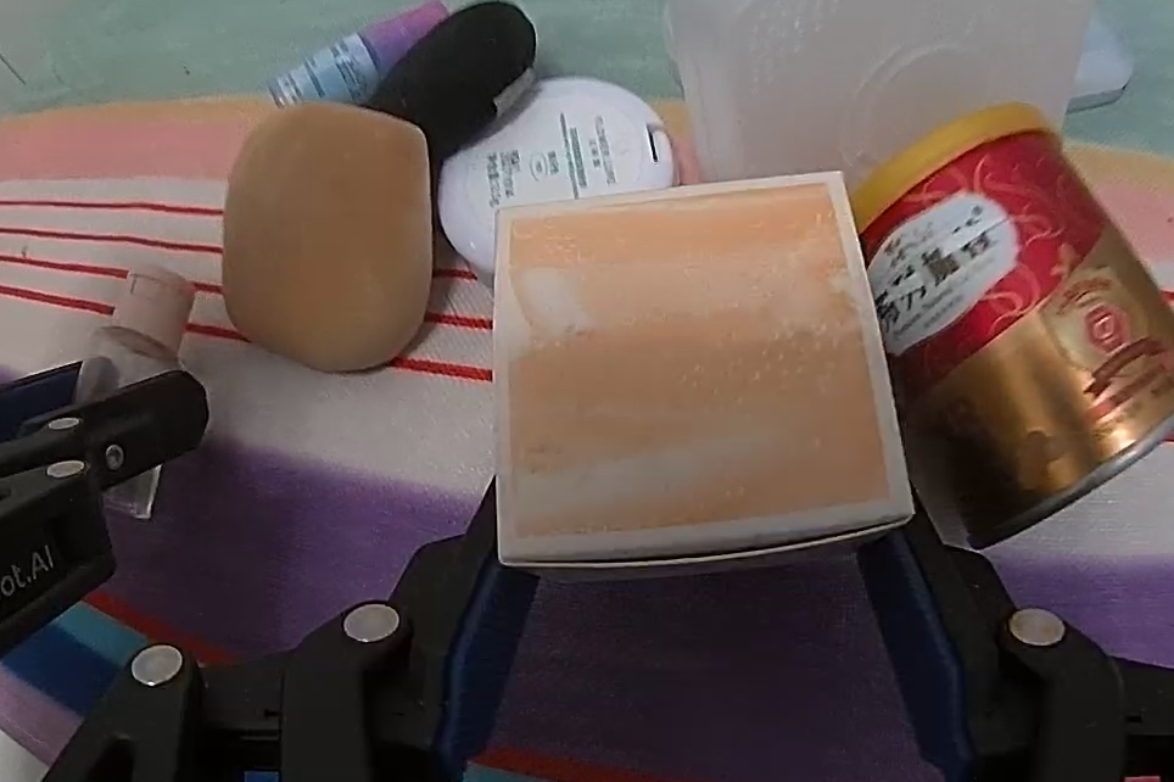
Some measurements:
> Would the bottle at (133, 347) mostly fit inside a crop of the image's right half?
No
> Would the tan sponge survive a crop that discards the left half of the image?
No
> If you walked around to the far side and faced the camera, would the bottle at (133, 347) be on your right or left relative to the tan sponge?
Right
